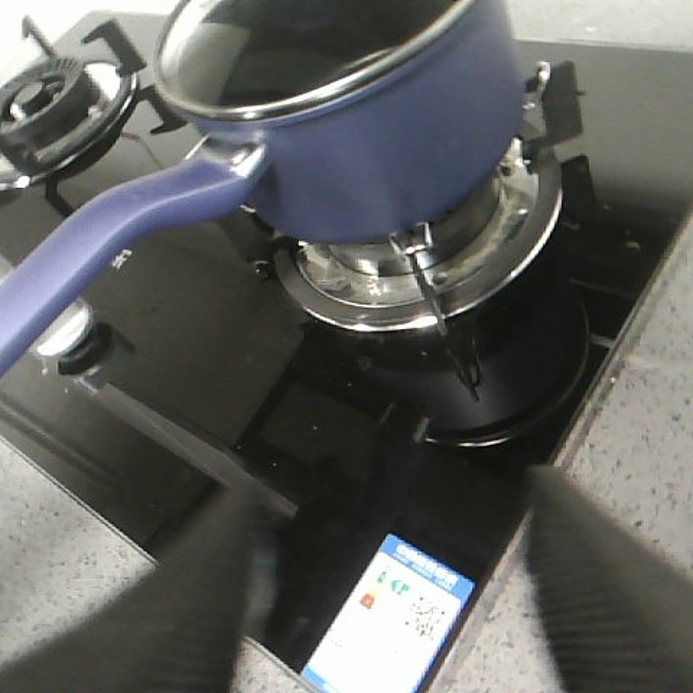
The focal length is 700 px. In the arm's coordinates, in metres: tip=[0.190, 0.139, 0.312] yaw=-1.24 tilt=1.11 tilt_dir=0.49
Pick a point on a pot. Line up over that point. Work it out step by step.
Pot: at (365, 145)
Where the gripper would land: below the picture
Gap right in the picture ~ -0.027 m
Gap up in the picture ~ 0.192 m
Picture right, in the arm's axes = (cos(yaw), sin(yaw)) = (cos(-1.24), sin(-1.24)) = (0.325, -0.946)
Picture up, in the arm's axes = (-sin(yaw), cos(yaw)) = (0.946, 0.325)
Move = gap right * picture right + gap up * picture up = -0.027 * (0.325, -0.946) + 0.192 * (0.946, 0.325) = (0.173, 0.088) m
New position = tip + move = (0.190, 0.139) + (0.173, 0.088) = (0.363, 0.227) m
Distance to move = sqrt(0.173**2 + 0.088**2) = 0.194 m
Lined up already (within 0.02 m)? 0.194 >= 0.02, so no
